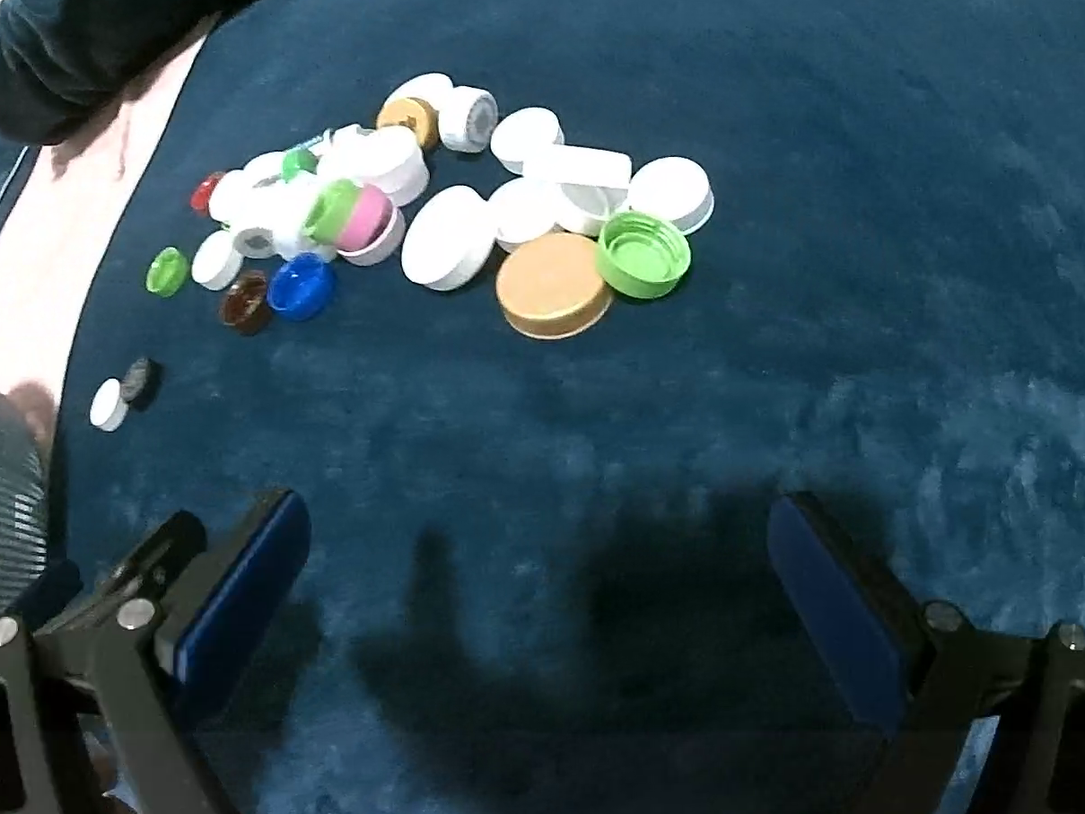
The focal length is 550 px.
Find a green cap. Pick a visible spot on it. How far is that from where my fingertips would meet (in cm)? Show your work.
Where the fingertips would meet: at (536, 505), depth ~ 12.9 cm
Green cap: at (645, 253), depth ~ 16.5 cm
Ahead = object depth - fingertip depth = 16.5 - 12.9 = 3.6 cm
Right of the fingertips ~ 3.4 cm
Down from the fingertips ~ -6.7 cm
Straight-line distance = sqrt(ahead**2 + right**2 + down**2) = sqrt(3.6**2 + 3.4**2 + (-6.7)**2) = 8.3 cm
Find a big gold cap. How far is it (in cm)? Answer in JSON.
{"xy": [554, 286], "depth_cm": 16.9}
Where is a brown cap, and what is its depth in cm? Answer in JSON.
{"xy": [246, 304], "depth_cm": 22.4}
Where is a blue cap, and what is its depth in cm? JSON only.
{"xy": [302, 286], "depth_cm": 20.9}
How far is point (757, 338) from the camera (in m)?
0.149
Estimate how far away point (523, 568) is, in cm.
14.4
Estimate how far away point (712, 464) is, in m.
0.140
